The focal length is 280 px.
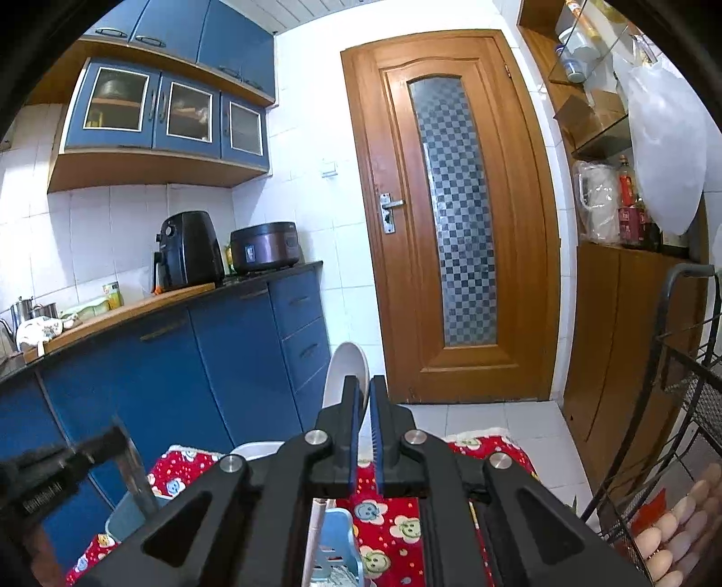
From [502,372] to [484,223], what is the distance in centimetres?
69.9

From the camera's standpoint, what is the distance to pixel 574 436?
82.5cm

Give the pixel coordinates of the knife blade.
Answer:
[136, 474]

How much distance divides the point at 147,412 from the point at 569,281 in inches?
62.12

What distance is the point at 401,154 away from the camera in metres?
1.07

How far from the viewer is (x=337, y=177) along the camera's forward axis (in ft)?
3.96

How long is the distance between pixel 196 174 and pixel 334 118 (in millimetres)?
719

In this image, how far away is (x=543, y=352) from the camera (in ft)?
3.61

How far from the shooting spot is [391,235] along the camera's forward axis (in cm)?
118.6

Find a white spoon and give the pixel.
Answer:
[345,370]

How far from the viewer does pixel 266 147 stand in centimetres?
124.1

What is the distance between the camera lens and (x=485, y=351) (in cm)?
119.7

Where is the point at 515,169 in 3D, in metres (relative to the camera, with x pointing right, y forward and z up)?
(0.657, 0.938, 0.621)

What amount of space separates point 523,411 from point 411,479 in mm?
1393

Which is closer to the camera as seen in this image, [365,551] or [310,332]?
[365,551]

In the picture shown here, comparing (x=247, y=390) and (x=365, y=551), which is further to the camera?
(x=247, y=390)

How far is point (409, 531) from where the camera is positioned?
0.23m

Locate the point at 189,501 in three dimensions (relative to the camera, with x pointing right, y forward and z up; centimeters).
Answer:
(-4.1, 4.5, -4.5)

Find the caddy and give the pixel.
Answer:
(122, 515)

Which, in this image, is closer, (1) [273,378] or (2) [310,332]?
(1) [273,378]
